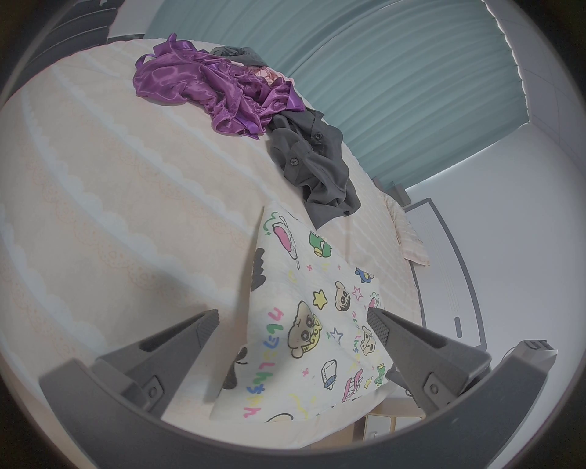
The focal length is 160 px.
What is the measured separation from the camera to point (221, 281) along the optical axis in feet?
0.426

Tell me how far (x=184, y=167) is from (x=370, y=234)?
22.01 inches

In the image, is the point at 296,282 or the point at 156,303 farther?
the point at 296,282

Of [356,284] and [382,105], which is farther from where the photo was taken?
[382,105]

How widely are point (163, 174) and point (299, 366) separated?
0.664ft

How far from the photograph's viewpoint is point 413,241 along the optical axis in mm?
1037

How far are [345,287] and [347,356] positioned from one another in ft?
0.313

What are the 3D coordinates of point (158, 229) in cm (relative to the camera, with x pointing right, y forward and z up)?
(-11.0, 10.6, 0.4)

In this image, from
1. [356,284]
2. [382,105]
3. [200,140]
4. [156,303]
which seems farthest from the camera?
[382,105]

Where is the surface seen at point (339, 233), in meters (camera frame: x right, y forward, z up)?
(0.104, 0.342, 0.004)

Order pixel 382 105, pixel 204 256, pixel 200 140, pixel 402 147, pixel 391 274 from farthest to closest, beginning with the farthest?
1. pixel 402 147
2. pixel 382 105
3. pixel 391 274
4. pixel 200 140
5. pixel 204 256

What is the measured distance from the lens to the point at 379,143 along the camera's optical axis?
4.249 feet

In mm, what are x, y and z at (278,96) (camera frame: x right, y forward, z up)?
(-26, 238, 260)

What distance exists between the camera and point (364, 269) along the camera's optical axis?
36.8cm

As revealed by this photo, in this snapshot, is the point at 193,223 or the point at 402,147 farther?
the point at 402,147

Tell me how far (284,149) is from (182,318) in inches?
10.21

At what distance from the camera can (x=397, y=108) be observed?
0.991 m

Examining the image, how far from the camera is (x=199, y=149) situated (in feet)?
0.532

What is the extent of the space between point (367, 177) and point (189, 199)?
4.429ft

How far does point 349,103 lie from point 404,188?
120.8cm

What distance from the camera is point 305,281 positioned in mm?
156

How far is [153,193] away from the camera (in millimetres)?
110

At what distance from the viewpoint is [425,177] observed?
4.841ft
